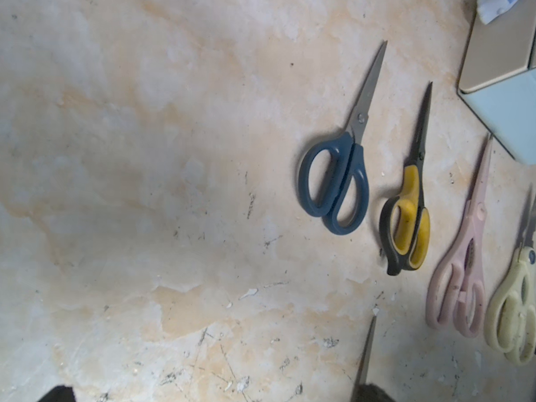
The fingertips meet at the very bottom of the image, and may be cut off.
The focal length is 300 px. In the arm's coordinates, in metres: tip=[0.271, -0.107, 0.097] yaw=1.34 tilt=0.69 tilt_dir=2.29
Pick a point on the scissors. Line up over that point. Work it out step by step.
Scissors: pixel (346, 167)
Going straight down, the gripper lands at: (160, 335)
Gap right in the picture ~ 0.133 m
Gap up in the picture ~ 0.103 m
Picture right, in the arm's axes = (cos(yaw), sin(yaw)) = (cos(1.34), sin(1.34)) = (0.229, 0.973)
Picture up, in the arm's axes = (-sin(yaw), cos(yaw)) = (-0.973, 0.229)
Move = gap right * picture right + gap up * picture up = 0.133 * (0.229, 0.973) + 0.103 * (-0.973, 0.229) = (-0.070, 0.153) m
New position = tip + move = (0.271, -0.107) + (-0.070, 0.153) = (0.201, 0.046) m
Distance to move = sqrt((-0.070)**2 + 0.153**2) = 0.168 m
Lined up already (within 0.02 m)? 0.168 >= 0.02, so no
